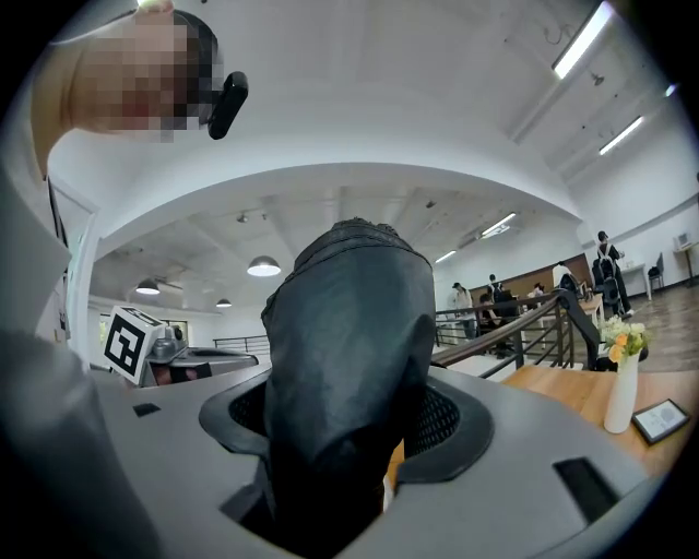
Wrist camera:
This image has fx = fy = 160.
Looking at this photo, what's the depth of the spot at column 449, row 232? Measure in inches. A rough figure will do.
198 inches
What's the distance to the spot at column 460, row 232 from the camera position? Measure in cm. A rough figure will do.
498 centimeters
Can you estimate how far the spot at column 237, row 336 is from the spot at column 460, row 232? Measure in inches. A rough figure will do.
367 inches
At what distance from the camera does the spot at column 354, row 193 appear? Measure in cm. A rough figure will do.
317 centimeters
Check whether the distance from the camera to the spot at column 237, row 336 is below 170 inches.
no
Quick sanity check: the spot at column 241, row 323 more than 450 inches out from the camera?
no
